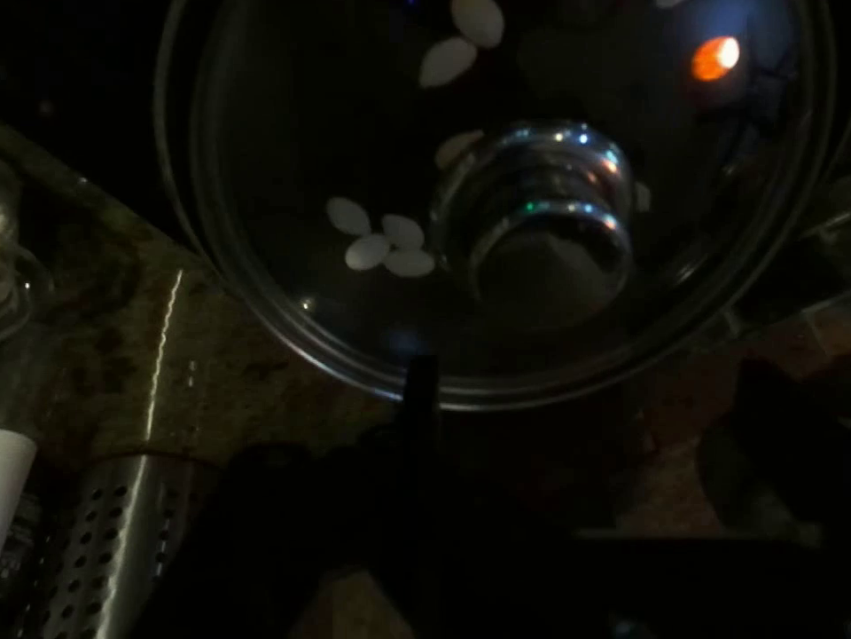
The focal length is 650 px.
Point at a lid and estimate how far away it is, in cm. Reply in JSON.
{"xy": [402, 240], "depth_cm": 24.7}
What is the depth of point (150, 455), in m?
0.45
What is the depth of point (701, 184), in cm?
24.1
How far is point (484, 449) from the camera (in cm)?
41.9
